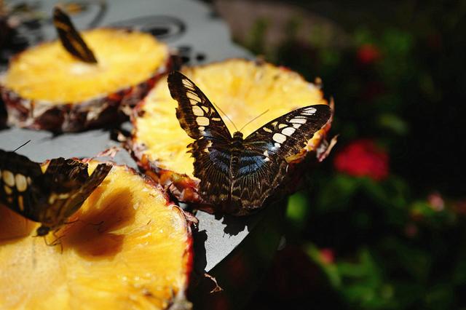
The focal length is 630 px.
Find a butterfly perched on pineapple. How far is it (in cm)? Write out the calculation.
Location: (237, 154)
Edges: (181, 126), (287, 163)
Apparent size = √((287 - 181)² + (163 - 126)²) = 112 px
True size ≈ 5.8 cm
Depth = focal length · true size / apparent size = 630 · 5.8 / 112 = 32.6 cm
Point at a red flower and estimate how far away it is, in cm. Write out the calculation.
Location: (362, 160)
Edges: (336, 156), (387, 164)
Apparent size = √((387 - 336)² + (164 - 156)²) = 52 px
True size ≈ 4.5 cm
Depth = focal length · true size / apparent size = 630 · 4.5 / 52 = 54.5 cm
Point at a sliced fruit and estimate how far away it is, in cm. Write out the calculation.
Location: (232, 101)
Edges: (133, 152), (303, 79)
Apparent size = √((303 - 133)² + (152 - 79)²) = 185 px
True size ≈ 11.2 cm
Depth = focal length · true size / apparent size = 630 · 11.2 / 185 = 38.1 cm
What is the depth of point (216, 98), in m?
0.40
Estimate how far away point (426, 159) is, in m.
0.59
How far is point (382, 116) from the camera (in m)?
0.59
